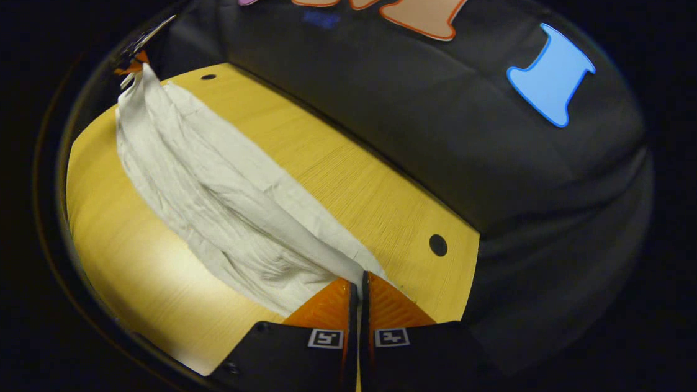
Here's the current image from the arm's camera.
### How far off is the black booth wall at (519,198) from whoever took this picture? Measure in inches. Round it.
around 12 inches

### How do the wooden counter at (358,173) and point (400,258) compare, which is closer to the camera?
point (400,258)

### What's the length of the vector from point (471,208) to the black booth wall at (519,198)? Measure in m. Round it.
around 0.13 meters

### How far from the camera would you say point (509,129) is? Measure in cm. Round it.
around 22 centimeters

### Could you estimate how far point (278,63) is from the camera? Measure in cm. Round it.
around 31 centimeters

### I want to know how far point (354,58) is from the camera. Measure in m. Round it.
around 0.24 meters

